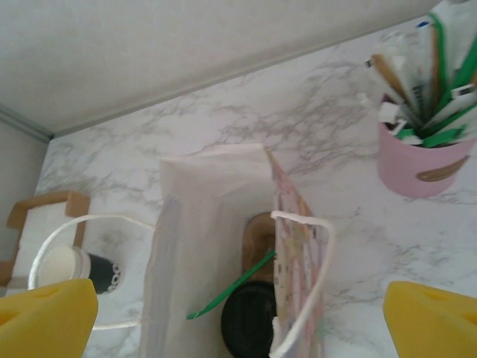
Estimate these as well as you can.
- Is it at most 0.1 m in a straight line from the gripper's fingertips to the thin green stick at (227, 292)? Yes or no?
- no
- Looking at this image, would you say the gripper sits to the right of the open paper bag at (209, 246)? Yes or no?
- yes
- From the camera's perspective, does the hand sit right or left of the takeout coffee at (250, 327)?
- left
